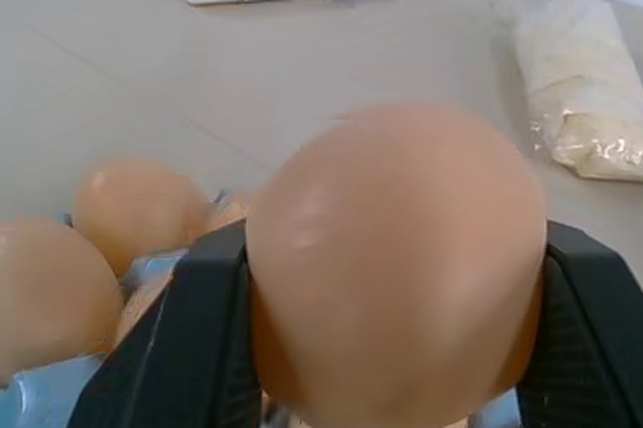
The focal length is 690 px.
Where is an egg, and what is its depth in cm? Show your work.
Pixel: (399, 233)
Opposite edges: (252, 271), (539, 271)
Apparent span = 539 − 252 = 287 px
Physical span ≈ 3.3 cm
Distance from the camera = focal length × physical span ÷ apparent span = 690 × 3.3 ÷ 287 = 7.9 cm
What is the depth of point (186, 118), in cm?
35.7
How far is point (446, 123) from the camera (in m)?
0.08
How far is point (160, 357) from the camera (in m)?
0.07
